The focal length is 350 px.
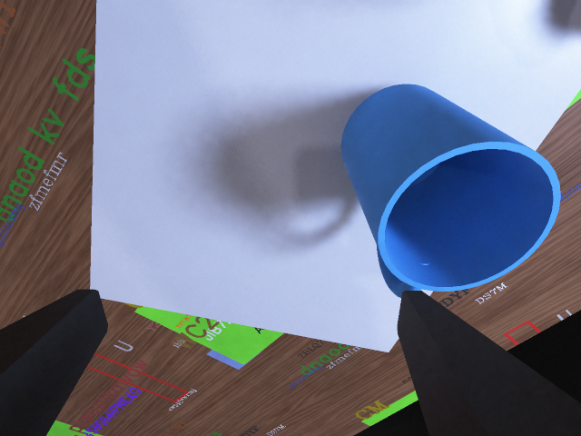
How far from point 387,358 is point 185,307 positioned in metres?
0.223

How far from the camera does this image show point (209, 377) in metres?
0.388

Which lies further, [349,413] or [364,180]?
[349,413]

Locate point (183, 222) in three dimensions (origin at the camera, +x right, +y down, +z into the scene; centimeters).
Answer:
(-8.6, 0.4, 27.7)

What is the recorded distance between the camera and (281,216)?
0.277 metres

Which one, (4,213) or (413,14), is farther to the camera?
(4,213)

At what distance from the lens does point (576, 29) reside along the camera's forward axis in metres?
0.212

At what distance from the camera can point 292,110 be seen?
0.232 meters

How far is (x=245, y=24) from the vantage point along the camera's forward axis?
20.5 cm

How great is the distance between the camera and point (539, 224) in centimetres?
16.0

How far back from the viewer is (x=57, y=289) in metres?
0.311

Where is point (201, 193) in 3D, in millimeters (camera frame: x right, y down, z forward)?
(-68, -19, 264)

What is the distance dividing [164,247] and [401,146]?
0.212m

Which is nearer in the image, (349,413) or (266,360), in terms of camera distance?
(266,360)

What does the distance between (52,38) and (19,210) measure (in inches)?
5.35

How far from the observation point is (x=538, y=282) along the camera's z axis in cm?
32.6

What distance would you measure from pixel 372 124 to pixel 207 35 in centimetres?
11.2

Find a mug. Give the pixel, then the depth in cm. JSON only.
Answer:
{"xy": [450, 202], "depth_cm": 22.5}
